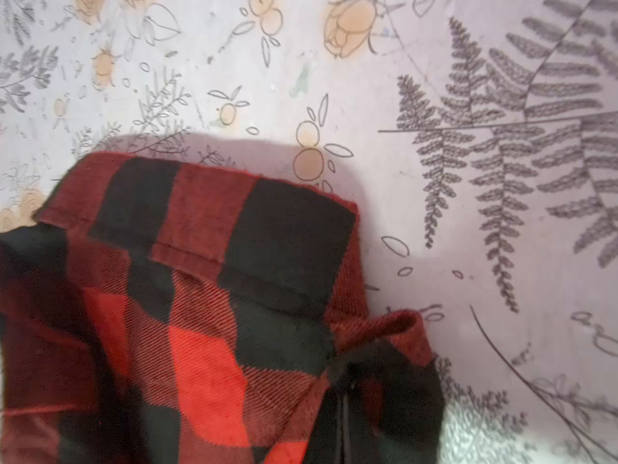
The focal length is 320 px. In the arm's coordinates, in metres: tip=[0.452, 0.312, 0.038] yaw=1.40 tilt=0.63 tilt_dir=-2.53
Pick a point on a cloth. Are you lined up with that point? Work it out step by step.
Cloth: pixel (176, 303)
Where the gripper would land if lowered vertically: (365, 376)
Error right in the image ≈ -0.073 m
Error up in the image ≈ 0.020 m
Image right, in the arm's axes = (cos(yaw), sin(yaw)) = (cos(1.40), sin(1.40)) = (0.170, 0.985)
Image up, in the arm's axes = (-sin(yaw), cos(yaw)) = (-0.985, 0.170)
Move = error right · image right + error up · image up = -0.073 · (0.170, 0.985) + 0.020 · (-0.985, 0.170) = (-0.032, -0.069) m
Target = tip + move = (0.452, 0.312) + (-0.032, -0.069) = (0.420, 0.243) m
Distance to move = √((-0.032)² + (-0.069)²) = 0.076 m
Lined up (within 0.02 m)? 0.076 ≥ 0.02, so no
